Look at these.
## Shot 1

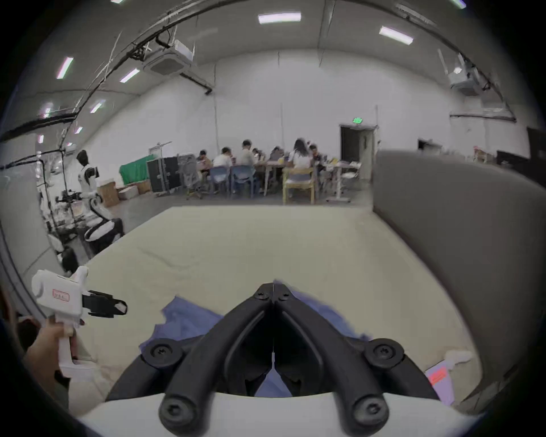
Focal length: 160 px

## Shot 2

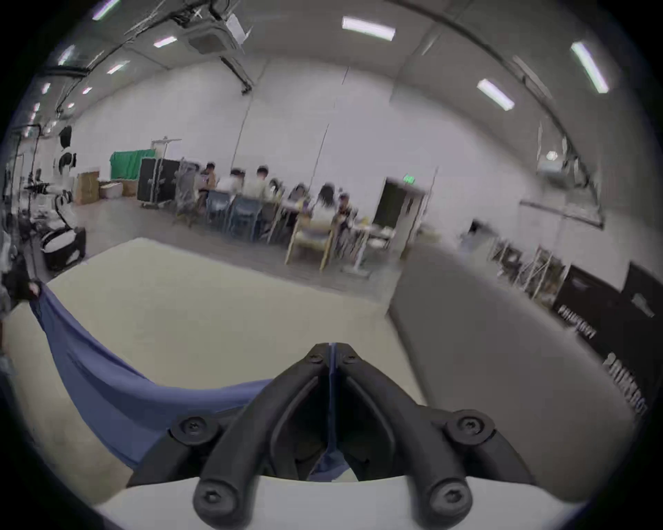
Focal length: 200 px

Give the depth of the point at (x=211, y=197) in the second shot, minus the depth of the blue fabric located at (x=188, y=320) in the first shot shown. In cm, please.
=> 241
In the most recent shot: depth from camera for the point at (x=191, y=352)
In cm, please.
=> 53
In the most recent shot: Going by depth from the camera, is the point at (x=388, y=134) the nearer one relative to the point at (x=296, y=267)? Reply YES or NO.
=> NO
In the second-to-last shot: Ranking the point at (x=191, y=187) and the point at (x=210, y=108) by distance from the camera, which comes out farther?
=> point at (x=210, y=108)
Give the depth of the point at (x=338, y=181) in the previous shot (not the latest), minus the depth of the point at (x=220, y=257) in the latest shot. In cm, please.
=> 40
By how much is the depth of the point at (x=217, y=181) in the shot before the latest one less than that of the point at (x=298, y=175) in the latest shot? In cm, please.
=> 181
